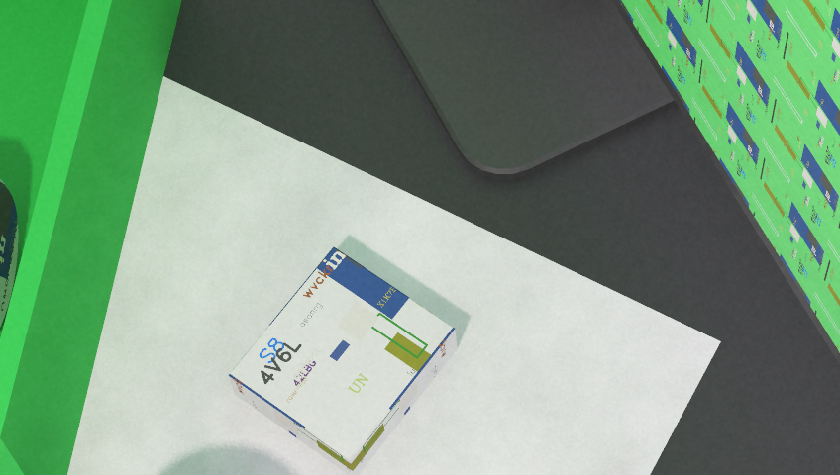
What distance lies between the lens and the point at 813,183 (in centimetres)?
91.0

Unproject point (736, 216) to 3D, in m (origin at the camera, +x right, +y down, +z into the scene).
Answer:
(0.156, -0.011, 1.128)

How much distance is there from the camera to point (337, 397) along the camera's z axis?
1069 millimetres

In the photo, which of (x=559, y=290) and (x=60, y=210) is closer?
(x=60, y=210)

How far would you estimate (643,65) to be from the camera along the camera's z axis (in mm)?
1155

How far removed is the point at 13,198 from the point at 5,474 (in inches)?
7.14

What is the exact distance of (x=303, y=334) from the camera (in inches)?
42.63

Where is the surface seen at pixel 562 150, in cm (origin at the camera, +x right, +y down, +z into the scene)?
(7.1, -4.3, 113.8)

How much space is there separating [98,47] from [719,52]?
11.41 inches

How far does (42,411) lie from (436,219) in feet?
0.738

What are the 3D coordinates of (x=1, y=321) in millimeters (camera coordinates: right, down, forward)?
(-204, 41, 1111)

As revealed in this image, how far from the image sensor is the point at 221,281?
1128mm

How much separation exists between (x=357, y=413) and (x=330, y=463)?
0.116 feet

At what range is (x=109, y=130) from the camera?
1085mm

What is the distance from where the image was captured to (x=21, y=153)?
1160mm

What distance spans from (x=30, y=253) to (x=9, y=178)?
15.6 cm

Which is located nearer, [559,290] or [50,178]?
[50,178]

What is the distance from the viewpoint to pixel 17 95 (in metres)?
1.174

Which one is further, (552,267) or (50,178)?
(552,267)

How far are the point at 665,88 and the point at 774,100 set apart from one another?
240 millimetres

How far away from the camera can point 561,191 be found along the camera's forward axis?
3.737 feet
